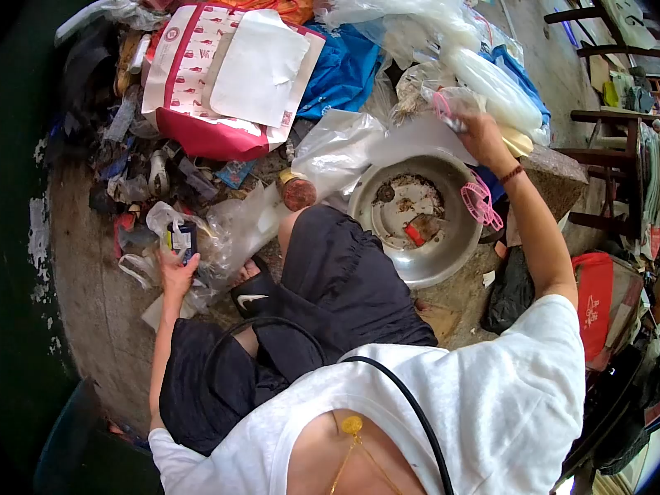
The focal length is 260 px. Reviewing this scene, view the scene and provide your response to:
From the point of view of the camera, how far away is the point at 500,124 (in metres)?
0.47

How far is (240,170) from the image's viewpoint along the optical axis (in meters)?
0.54

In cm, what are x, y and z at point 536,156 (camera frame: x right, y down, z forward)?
(54.6, -23.9, 47.6)

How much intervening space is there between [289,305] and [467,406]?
0.738ft

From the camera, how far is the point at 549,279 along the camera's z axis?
246 mm

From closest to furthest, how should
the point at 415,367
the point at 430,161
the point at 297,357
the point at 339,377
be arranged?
1. the point at 415,367
2. the point at 339,377
3. the point at 297,357
4. the point at 430,161

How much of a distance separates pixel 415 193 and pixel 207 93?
521 millimetres

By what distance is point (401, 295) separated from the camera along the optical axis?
38.1cm

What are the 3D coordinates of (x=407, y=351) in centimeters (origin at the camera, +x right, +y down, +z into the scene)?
(8.3, 11.2, 24.9)

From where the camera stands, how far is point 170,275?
16.25 inches

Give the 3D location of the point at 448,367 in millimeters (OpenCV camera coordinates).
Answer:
(105, 107, 192)

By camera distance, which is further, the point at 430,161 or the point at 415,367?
the point at 430,161

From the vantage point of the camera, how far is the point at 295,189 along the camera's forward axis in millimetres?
469

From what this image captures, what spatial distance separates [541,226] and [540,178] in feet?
1.32

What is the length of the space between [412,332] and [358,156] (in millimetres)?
378

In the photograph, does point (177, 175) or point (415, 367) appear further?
point (177, 175)

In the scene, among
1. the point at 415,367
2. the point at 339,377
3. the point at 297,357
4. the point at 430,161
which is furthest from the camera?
the point at 430,161

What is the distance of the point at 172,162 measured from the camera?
505 millimetres

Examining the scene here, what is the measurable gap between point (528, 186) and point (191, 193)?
0.67 m

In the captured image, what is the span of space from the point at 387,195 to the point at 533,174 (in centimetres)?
41.2

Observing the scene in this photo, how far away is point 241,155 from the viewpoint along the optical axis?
1.369 ft

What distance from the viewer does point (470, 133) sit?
1.003 ft
